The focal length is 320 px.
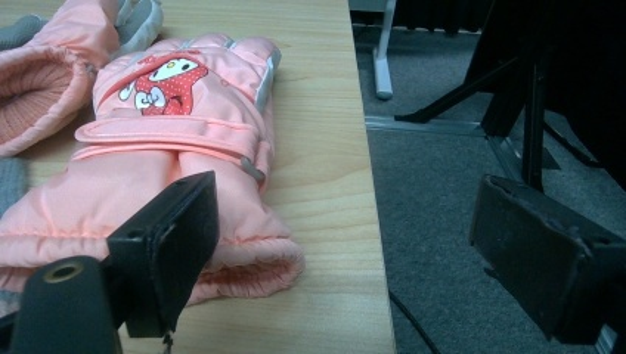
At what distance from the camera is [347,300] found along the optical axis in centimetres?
12.7

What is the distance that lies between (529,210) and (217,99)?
0.406 feet

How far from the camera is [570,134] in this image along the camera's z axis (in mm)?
1248

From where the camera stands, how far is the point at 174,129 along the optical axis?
0.117 m

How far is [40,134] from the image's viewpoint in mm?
165

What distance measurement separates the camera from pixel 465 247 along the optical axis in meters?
0.844

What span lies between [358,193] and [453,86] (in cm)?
152.7

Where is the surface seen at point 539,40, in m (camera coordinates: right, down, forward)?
(0.698, -0.421, 0.973)

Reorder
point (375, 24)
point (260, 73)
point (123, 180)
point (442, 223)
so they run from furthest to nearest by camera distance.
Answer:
point (375, 24) → point (442, 223) → point (260, 73) → point (123, 180)

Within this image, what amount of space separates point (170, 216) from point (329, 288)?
8.0cm

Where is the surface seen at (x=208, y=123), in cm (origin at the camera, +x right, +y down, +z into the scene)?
(-4.3, -2.3, 13.5)

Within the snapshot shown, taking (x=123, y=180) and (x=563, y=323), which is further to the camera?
(x=123, y=180)

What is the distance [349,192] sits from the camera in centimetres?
16.8

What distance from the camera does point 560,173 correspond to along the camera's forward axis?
1.098 m

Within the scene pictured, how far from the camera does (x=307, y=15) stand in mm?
364

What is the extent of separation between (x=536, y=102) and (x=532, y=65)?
0.391 feet

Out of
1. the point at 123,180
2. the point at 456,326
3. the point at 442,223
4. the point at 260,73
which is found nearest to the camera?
the point at 123,180

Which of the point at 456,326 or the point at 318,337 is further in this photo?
the point at 456,326

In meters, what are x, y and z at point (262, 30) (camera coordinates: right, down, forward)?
(-0.051, -0.151, 0.327)

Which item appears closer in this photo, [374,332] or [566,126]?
[374,332]

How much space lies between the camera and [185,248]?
0.074 meters

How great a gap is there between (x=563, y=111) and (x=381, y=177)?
2.510 ft

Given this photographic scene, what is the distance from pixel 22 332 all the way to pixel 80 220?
0.054 metres
